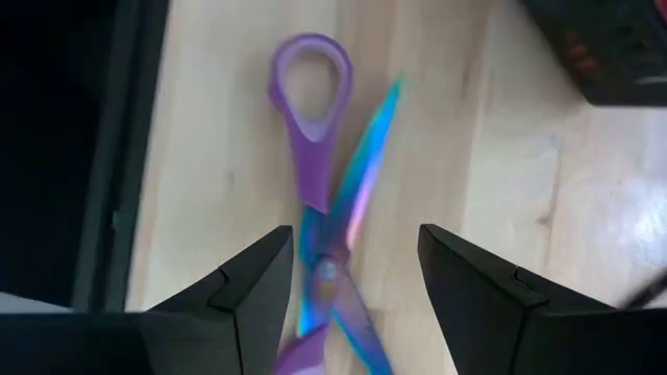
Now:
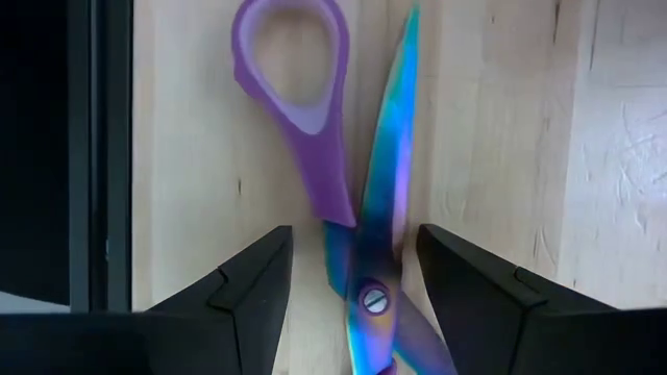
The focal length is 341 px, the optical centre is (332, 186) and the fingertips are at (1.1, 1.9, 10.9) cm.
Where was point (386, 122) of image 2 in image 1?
[365, 144]
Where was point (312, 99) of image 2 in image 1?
[317, 119]
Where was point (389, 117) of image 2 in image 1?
[369, 141]
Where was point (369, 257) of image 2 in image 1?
[329, 239]
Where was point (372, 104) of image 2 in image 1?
[351, 133]
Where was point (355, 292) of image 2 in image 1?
[314, 264]
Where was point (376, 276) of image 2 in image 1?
[332, 252]
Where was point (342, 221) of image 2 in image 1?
[319, 208]
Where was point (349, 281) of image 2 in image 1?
[311, 255]
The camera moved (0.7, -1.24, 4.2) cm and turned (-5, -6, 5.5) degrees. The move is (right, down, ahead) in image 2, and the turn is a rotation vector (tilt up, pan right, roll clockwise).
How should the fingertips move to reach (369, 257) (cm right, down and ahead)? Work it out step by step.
In image 1: (329, 239)
Lens distortion: small
Corrected for the turn = (329, 239) rotated by (5, 6, -5.5) degrees = (368, 207)
Shift in y = 207 - 257 = -50 px
Pixels from centre = 207 - 186 = 21 px
Depth = (focal length · move down - pixels from centre · move ahead) / shift = (341 · (-1.24) - 21 · 4.2) / (-50) = (-422.84 - 88.2) / (-50) = -511.04 / (-50) = 10.2 cm
Right of the camera = (x - centre x) · depth / focal length = (369 - 332) · 10.2 / 341 = 1.1 cm
Down from the camera = (y - centre y) · depth / focal length = (257 - 186) · 10.2 / 341 = 2.1 cm
Offset = (right, down, depth) - fingertips = (1.1, 2.1, 10.2) - (1.1, 1.9, 10.9) = (0.0, 0.2, -0.7) cm
Would the fingertips close on that exact spot? yes
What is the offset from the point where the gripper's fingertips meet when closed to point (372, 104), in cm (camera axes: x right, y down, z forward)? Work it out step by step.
In image 1: (351, 133)
Lens distortion: small
Corrected for the turn = (351, 133) rotated by (5, 6, -5.5) degrees = (381, 98)
Shift in x = 381 - 372 = 9 px, too small to triangulate
Depth by eye ≈ 10.4 cm
Right of the camera = (x - centre x) · depth / focal length = (372 - 332) · 10.4 / 341 = 1.2 cm
Down from the camera = (y - centre y) · depth / focal length = (104 - 186) · 10.4 / 341 = -2.5 cm
Offset = (right, down, depth) - fingertips = (1.2, -2.5, 10.4) - (1.1, 1.9, 10.9) = (0.1, -4.4, -0.5) cm
Would the fingertips close on that exact spot? no
